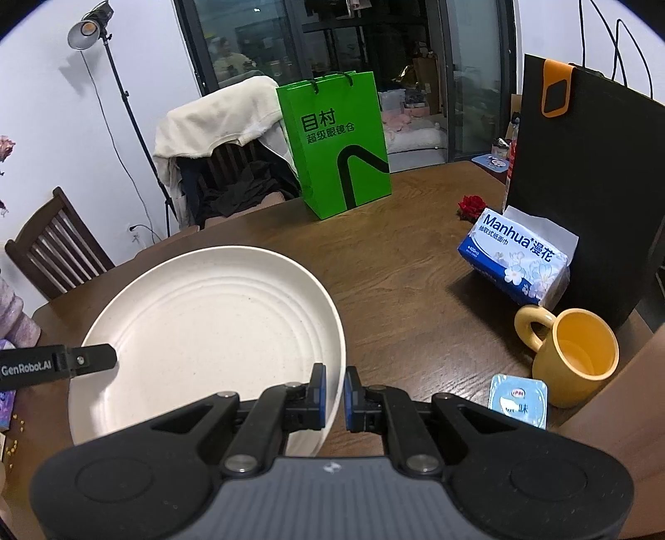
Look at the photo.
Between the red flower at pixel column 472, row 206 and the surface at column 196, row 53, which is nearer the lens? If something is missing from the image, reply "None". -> red flower at pixel column 472, row 206
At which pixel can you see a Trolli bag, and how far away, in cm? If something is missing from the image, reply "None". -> None
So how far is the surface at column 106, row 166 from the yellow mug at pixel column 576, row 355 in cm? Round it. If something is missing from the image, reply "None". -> 200
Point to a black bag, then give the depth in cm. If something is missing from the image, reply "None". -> column 582, row 175, 27 cm
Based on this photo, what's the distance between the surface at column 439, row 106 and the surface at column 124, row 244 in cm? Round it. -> 382
